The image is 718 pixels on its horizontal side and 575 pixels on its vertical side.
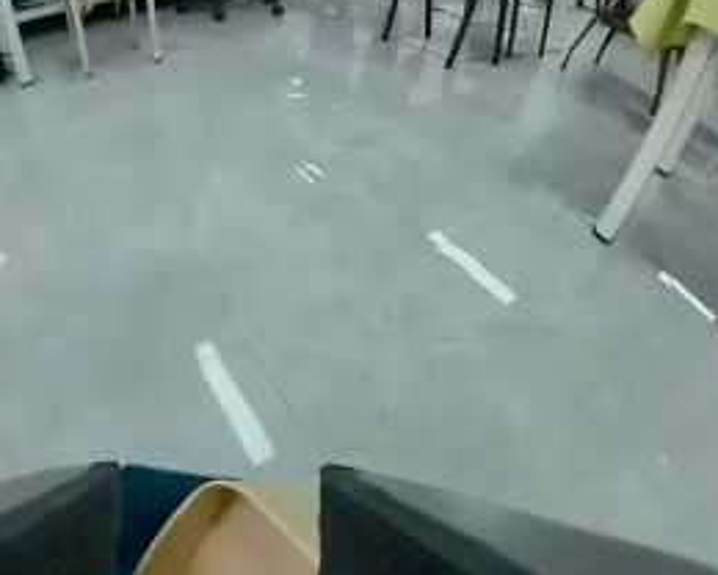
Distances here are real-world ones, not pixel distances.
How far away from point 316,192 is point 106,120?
78.0 centimetres

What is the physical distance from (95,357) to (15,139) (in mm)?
977

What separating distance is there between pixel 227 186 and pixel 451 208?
547mm

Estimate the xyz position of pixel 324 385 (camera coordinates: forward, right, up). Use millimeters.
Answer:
(649, -50, -153)

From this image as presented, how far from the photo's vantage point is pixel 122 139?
1.04 metres

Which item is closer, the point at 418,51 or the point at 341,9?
the point at 418,51

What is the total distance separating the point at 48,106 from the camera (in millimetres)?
1150

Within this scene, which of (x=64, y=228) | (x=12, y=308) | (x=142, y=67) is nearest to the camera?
(x=12, y=308)

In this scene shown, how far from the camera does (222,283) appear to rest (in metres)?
0.74

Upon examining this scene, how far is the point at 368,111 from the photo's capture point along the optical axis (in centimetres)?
136.3

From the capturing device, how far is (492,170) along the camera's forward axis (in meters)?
1.21

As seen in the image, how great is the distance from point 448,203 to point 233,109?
75.7 centimetres

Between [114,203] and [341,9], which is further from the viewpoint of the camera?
[341,9]

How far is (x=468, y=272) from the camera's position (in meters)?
0.89

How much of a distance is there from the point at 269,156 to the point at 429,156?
46.1 cm

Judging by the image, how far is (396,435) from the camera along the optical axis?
2.029ft

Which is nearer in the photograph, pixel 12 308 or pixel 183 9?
pixel 12 308

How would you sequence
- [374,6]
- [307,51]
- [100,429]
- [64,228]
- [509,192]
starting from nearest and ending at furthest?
[100,429], [64,228], [509,192], [307,51], [374,6]

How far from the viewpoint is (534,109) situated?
163.2 cm

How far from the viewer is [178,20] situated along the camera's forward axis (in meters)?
2.07

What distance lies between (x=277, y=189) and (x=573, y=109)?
4.782ft

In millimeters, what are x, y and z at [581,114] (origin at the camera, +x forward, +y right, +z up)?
(1702, 975, 695)

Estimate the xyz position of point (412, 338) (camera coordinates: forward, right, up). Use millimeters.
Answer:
(744, 94, -88)
